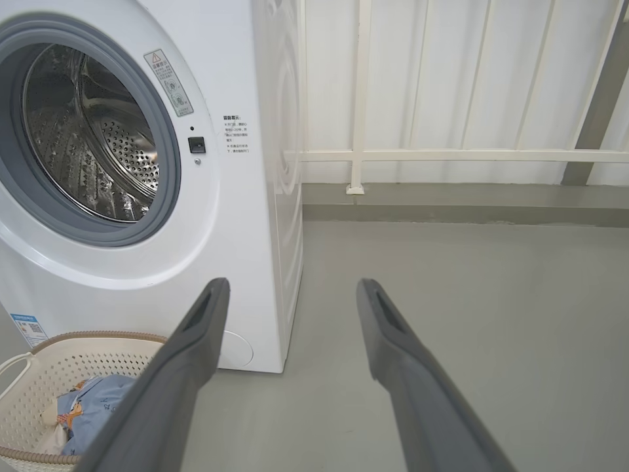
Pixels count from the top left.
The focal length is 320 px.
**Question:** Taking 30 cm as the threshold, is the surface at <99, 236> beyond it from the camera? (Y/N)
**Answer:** Y.

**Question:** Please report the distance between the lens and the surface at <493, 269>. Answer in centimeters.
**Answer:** 93.8

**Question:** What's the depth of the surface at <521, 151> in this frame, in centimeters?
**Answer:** 116.5

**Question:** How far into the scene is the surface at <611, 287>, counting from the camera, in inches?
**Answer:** 33.7

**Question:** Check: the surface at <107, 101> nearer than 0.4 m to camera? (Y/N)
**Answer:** N.

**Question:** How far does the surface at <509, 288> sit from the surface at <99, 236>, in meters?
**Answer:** 0.928

